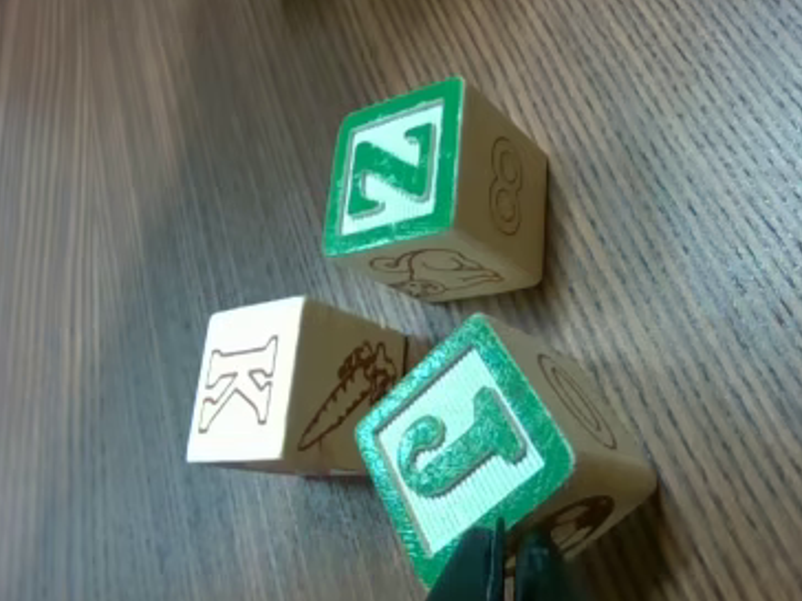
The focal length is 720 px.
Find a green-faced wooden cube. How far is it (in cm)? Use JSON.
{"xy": [435, 216], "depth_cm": 11.8}
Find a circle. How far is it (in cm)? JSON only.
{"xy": [582, 408], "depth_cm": 11.0}
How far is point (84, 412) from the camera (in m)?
0.219
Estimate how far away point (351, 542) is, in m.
0.147
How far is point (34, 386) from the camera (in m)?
0.241
